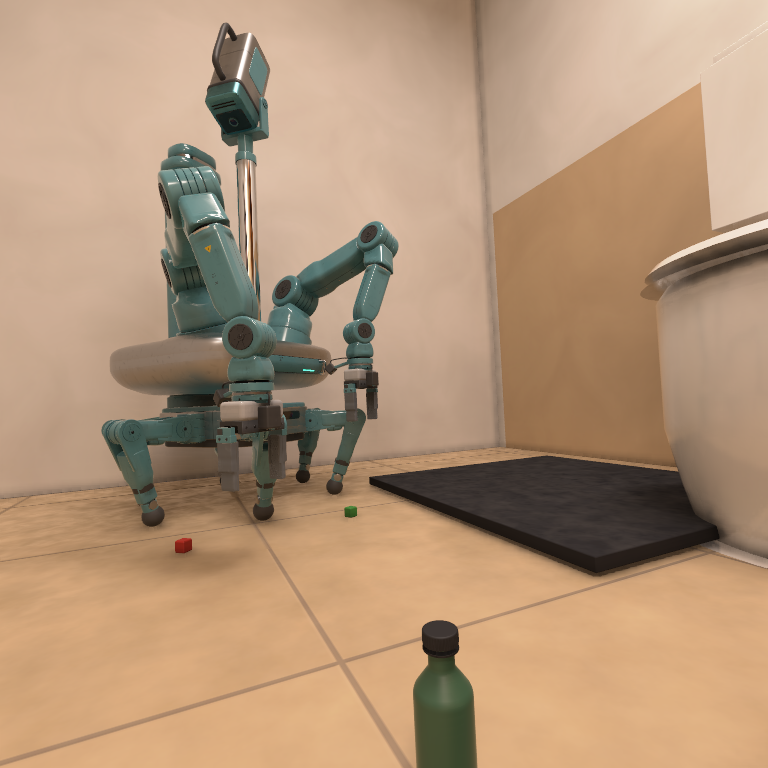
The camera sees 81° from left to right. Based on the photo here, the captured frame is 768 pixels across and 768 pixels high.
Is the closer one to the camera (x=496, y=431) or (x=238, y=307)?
(x=238, y=307)

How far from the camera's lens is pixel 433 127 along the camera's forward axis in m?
2.205

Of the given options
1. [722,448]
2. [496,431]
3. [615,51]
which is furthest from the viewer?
[496,431]

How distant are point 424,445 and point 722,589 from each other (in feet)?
5.053

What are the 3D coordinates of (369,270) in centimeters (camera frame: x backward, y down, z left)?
(-121.5, -30.8, 3.9)

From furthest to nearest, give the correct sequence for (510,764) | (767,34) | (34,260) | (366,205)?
(366,205)
(34,260)
(767,34)
(510,764)

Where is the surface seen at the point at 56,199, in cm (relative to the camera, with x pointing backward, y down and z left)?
(-154.7, -63.8, 113.3)

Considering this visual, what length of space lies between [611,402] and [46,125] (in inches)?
88.03

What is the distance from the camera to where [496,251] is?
2.244 m

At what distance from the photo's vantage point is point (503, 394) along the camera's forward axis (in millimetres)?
2223

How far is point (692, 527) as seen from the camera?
0.733 meters

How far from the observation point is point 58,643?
1.667ft

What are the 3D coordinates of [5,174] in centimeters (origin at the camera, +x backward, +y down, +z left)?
(-149.2, -69.9, 126.3)

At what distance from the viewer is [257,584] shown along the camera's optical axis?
65.1cm

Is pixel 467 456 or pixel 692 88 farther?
pixel 467 456

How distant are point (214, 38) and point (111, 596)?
2.071m

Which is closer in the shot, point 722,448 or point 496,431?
point 722,448

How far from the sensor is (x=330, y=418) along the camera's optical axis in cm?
125.2

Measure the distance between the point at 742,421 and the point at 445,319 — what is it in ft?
5.188

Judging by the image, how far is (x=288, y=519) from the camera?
1.015m

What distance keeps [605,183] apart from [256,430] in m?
1.628

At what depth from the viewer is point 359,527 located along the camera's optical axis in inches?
36.34

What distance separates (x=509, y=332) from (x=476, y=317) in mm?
184
